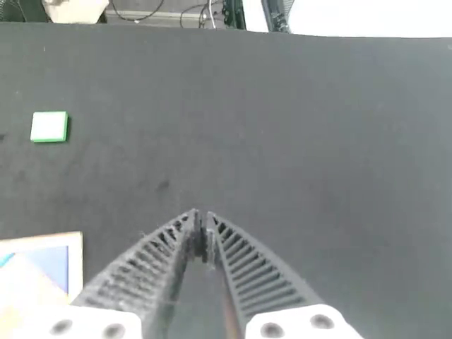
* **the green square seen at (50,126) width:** 4.0 cm
